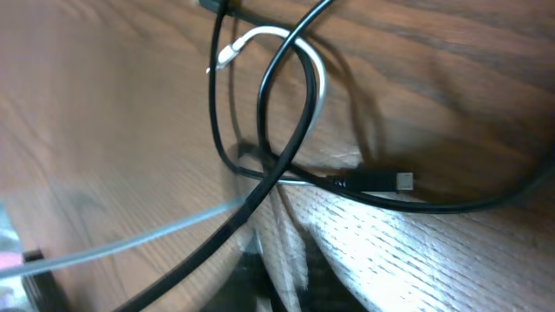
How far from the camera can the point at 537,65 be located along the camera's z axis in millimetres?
90

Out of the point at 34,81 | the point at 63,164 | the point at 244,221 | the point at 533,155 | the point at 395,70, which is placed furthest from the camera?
the point at 34,81

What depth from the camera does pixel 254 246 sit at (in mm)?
170

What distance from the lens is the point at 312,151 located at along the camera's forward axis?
5.60 inches

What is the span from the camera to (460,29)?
0.336ft

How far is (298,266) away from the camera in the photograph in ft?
0.496

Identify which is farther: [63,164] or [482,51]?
[63,164]

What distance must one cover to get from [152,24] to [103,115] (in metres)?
0.120

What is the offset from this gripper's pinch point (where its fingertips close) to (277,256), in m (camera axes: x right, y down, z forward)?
(0.002, 0.023, 0.065)

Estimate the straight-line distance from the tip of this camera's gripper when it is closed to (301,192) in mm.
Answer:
56

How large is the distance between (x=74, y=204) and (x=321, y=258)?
1.155 ft

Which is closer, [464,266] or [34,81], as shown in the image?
[464,266]

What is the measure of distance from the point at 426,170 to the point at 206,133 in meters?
0.134

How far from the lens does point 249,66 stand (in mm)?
165

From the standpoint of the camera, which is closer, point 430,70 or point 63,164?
point 430,70

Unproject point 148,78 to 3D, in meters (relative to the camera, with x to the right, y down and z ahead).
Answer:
(-0.104, -0.063, 0.231)

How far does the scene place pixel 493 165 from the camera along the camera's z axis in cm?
9.8

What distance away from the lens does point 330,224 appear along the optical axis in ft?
0.453

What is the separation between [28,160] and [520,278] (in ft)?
2.101

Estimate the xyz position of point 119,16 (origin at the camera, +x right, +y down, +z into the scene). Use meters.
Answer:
(-0.144, -0.128, 0.257)

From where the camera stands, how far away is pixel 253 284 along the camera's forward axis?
66mm

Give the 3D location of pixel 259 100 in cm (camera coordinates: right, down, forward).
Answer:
(-0.9, -3.0, 15.7)

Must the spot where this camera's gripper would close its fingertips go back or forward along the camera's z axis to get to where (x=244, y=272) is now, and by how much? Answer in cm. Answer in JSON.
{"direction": "back", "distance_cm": 2.4}

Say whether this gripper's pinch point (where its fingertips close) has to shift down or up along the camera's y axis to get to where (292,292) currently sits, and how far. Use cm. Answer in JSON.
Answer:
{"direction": "down", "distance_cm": 4.1}

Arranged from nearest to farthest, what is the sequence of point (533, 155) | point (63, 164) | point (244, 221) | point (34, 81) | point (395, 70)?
point (533, 155) → point (395, 70) → point (244, 221) → point (63, 164) → point (34, 81)

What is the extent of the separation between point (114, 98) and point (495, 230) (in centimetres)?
30.2

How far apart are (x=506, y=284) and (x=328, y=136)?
0.087 meters
